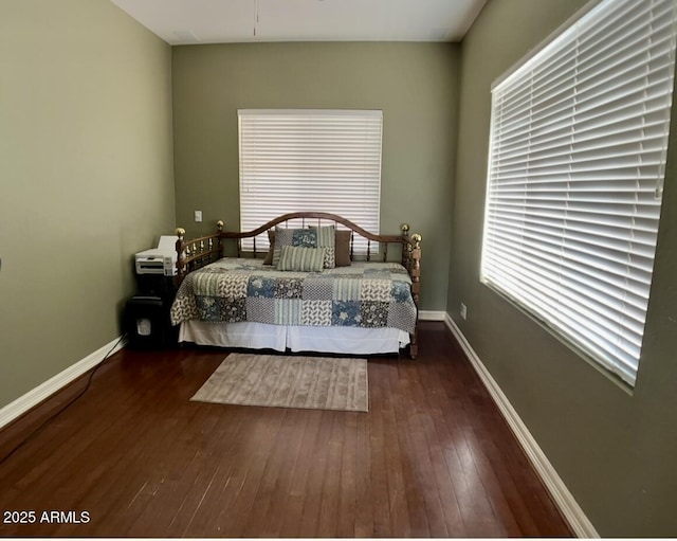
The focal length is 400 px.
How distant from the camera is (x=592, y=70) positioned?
61.9 inches

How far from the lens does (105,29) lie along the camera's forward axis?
2918mm

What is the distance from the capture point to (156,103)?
3682 millimetres

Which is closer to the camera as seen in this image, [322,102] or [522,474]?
[522,474]

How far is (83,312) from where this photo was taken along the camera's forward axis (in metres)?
2.80

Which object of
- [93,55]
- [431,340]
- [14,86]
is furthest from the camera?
[431,340]

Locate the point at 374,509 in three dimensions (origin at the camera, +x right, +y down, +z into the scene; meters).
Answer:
(0.15, 0.95, 1.61)

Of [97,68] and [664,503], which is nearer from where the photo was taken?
[664,503]

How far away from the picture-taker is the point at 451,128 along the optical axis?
12.7 feet

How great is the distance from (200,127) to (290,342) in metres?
2.35

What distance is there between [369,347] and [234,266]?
4.56 feet

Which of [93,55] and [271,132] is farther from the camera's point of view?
[271,132]

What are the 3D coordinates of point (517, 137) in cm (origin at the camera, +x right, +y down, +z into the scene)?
(104, -77, 235)

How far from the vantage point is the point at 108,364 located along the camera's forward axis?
2943 mm

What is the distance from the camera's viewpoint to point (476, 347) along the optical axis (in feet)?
9.78

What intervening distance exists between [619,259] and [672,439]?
57 cm

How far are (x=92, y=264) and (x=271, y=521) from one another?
7.36ft

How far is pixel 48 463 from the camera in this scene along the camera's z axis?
6.06ft

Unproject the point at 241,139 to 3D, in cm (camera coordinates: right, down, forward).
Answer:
(-96, -130, 400)

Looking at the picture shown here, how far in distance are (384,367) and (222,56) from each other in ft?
10.6

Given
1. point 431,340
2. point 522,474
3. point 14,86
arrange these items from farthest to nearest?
point 431,340 > point 14,86 > point 522,474

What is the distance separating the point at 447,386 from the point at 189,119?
341 cm

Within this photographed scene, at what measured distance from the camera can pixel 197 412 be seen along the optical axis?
2.31 metres
